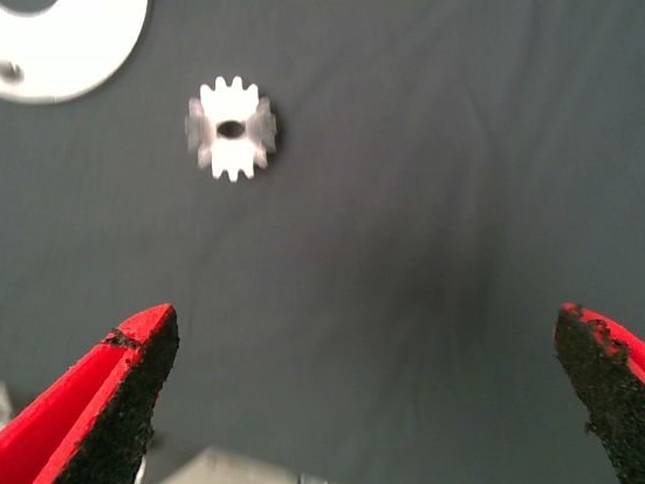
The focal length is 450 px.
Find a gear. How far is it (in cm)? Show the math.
Location: (232, 128)
Edge pixels: (185, 128), (275, 128)
Size in pixels = 275 - 185 = 90 px
Real size ≈ 5.2 cm
Depth = focal length * real size / size in pixels = 450 * 5.2 / 90 = 26.0 cm
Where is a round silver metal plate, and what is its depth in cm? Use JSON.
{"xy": [49, 55], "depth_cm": 25.6}
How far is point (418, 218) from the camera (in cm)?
29.8
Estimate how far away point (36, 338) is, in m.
0.303
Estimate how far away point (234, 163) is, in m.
0.263
